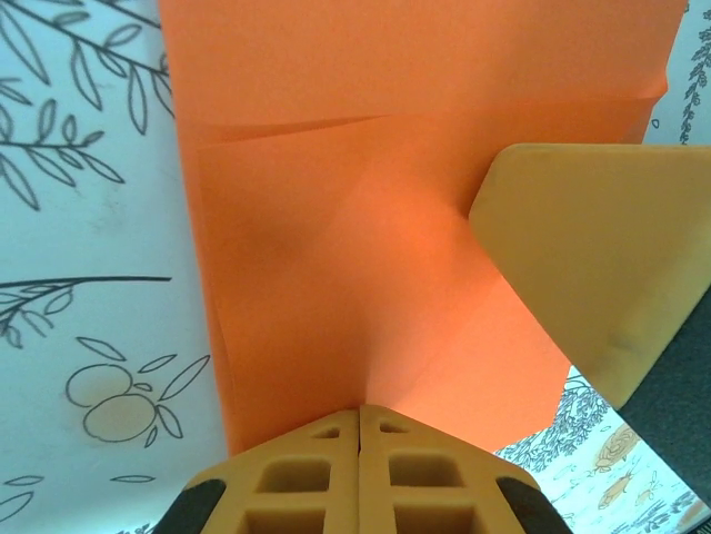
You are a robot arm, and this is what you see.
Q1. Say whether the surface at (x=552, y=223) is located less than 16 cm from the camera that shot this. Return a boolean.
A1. true

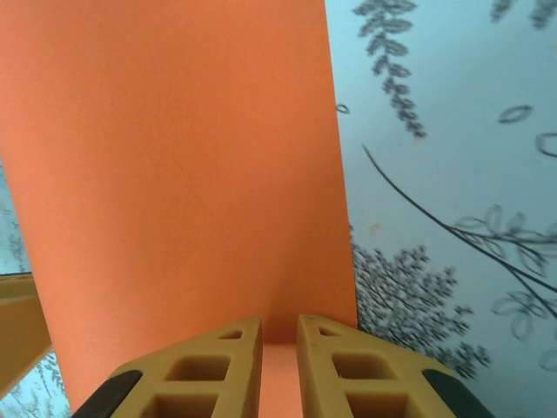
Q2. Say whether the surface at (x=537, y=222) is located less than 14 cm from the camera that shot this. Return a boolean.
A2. true

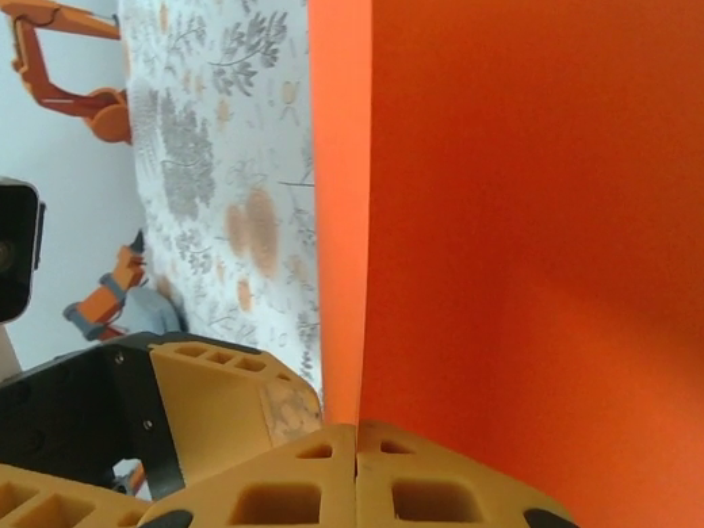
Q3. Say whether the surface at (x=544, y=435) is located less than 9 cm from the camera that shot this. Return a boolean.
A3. false

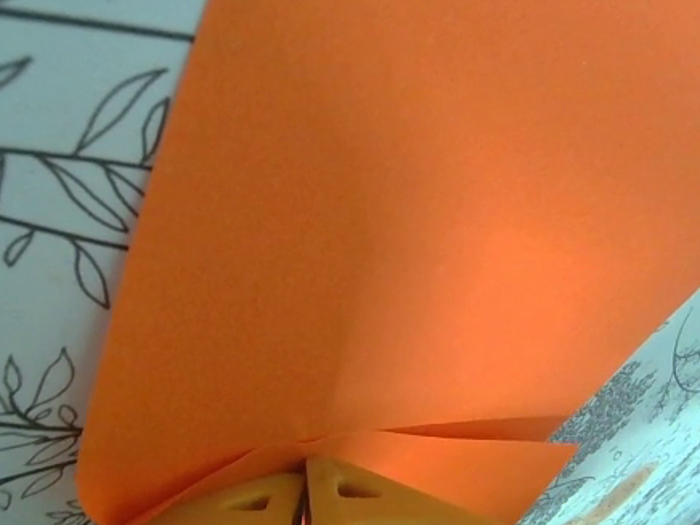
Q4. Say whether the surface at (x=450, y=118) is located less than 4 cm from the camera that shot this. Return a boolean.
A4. false

